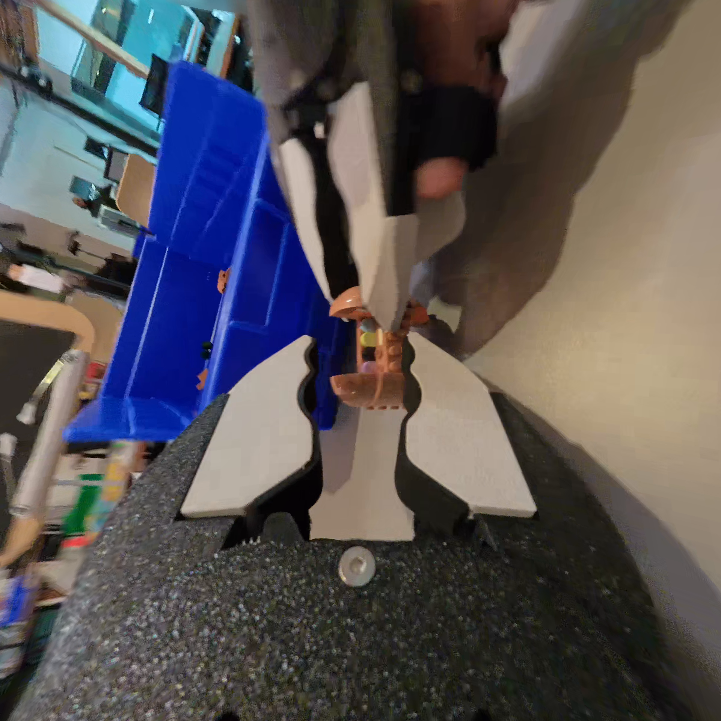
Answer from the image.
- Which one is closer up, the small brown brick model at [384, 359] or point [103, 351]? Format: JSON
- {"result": "small brown brick model at [384, 359]"}
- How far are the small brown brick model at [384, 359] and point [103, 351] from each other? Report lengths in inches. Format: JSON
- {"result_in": 72.3}
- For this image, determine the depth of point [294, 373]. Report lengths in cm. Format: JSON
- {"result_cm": 10.2}
